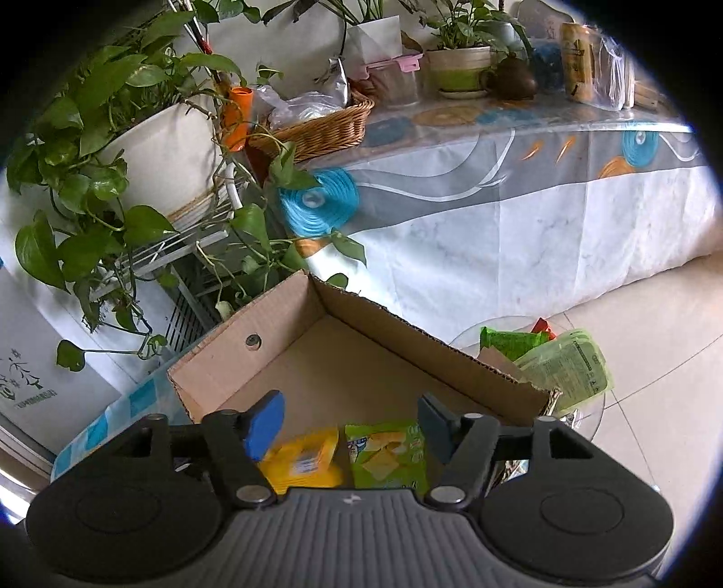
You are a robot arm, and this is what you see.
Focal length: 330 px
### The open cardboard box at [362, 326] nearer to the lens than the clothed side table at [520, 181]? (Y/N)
Y

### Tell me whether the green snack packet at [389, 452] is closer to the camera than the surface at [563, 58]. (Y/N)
Y

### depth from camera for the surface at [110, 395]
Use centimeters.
around 43.3 centimeters

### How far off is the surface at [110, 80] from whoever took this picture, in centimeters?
around 20.6 centimeters

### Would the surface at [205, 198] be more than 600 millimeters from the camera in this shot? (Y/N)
N

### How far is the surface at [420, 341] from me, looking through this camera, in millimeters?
around 282 millimeters

